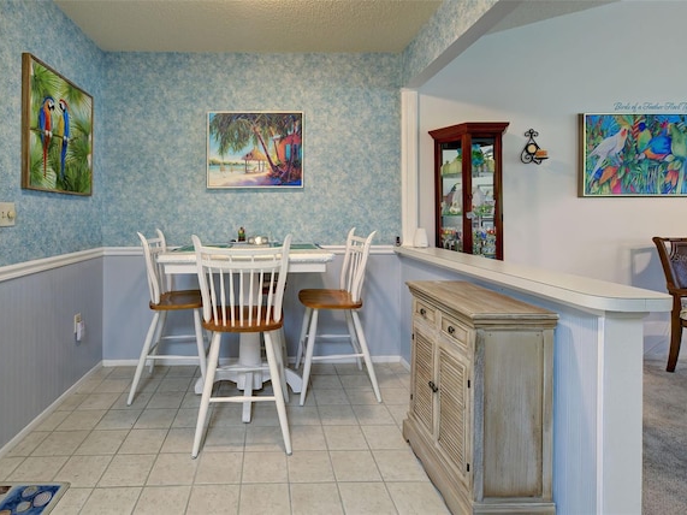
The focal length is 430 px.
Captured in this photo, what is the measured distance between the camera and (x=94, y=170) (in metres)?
2.94

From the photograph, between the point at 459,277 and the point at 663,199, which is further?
the point at 663,199

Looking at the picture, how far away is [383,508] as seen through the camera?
1608 millimetres

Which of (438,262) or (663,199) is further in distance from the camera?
(663,199)

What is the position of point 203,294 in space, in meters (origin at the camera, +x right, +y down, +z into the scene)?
(-0.65, 0.17, 1.99)

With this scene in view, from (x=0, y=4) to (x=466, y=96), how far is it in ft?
9.37

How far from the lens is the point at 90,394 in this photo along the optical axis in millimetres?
2646

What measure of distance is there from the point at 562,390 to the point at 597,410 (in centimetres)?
14

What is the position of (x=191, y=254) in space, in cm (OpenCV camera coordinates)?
(-81, -2, 229)

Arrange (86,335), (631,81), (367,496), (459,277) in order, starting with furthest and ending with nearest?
(631,81)
(86,335)
(459,277)
(367,496)

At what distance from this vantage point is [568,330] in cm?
143

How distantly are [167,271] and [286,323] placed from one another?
1226mm

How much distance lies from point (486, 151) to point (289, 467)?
2.40 meters

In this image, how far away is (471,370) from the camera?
145 cm

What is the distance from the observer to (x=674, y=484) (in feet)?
5.92

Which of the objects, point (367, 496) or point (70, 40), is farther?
point (70, 40)

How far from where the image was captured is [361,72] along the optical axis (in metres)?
3.27

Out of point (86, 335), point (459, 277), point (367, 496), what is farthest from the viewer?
point (86, 335)

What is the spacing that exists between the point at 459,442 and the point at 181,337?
1.94m

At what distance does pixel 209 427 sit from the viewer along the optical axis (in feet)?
7.25

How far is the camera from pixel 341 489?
1.72 meters

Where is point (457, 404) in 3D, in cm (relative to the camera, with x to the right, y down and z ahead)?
(40, 52, 154)

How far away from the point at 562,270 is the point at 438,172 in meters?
1.26
